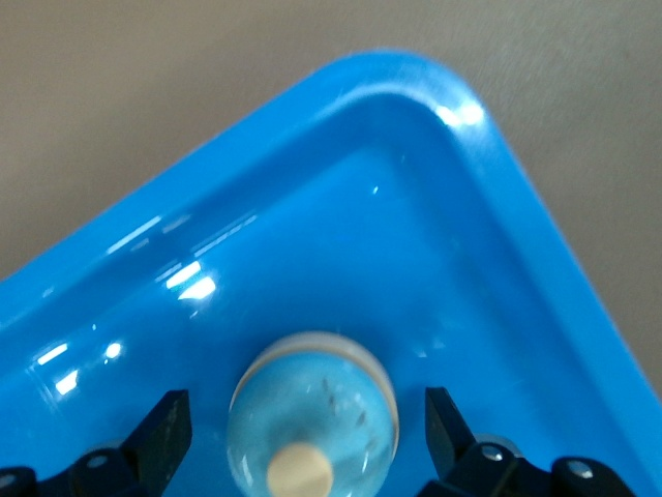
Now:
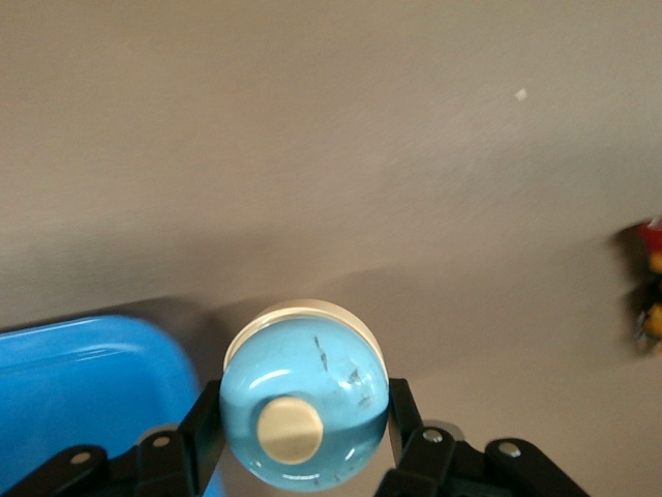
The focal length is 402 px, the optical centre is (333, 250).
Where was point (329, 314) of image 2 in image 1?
moved
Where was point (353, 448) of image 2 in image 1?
moved
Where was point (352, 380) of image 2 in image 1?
moved
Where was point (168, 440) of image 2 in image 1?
on the gripper
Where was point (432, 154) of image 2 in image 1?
out of view
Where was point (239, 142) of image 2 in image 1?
out of view
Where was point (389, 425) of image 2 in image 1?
on the gripper
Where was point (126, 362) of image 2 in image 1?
[364, 171]
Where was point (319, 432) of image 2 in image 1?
moved
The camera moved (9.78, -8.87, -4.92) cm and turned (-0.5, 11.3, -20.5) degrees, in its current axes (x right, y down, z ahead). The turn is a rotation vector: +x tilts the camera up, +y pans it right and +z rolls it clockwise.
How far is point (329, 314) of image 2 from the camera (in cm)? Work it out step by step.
Match in image 1: it moved, so can't triangulate
Depth ~ 14.6 cm
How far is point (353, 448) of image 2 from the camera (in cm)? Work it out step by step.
Match in image 1: it moved, so can't triangulate
Depth ~ 12.6 cm
